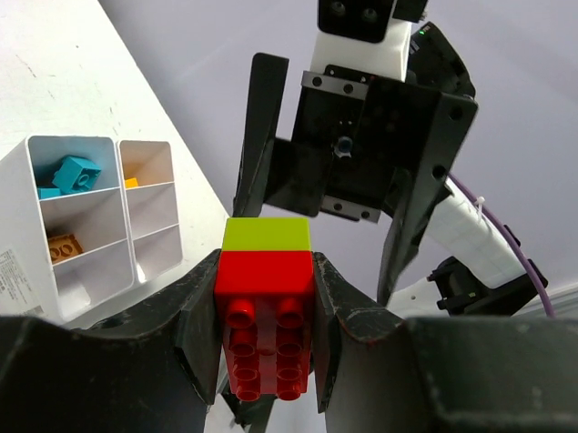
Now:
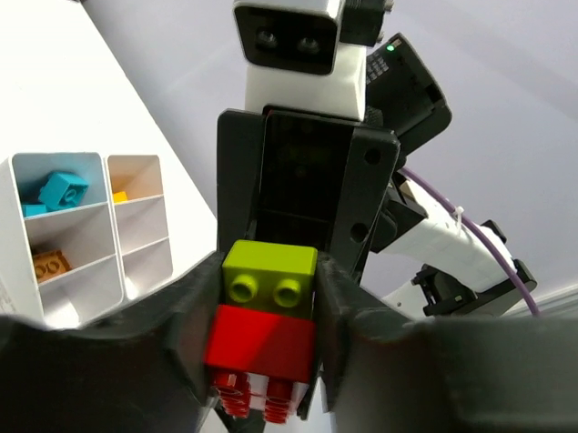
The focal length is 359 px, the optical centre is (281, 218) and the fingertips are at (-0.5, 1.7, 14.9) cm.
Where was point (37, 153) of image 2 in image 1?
[51, 136]
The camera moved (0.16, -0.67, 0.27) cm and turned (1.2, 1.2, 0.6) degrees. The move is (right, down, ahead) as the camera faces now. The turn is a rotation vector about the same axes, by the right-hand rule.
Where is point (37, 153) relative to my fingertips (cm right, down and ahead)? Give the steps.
In image 1: (51, 136)
Lens distortion: small
Without the rotation = (51, 136) rotated by (-1.2, -1.2, -0.6) degrees = (41, 145)
Parallax in y = 145 − 153 = -8 px, too small to triangulate
Estimated depth ≈ 29.2 cm
Right of the camera ≈ -20.2 cm
Down from the camera ≈ -5.4 cm
Offset = (right, down, depth) − fingertips = (-20.2, -5.4, 29.2) − (-0.5, 1.7, 14.9) = (-19.7, -7.1, 14.3) cm
Is that point where the fingertips would close? no
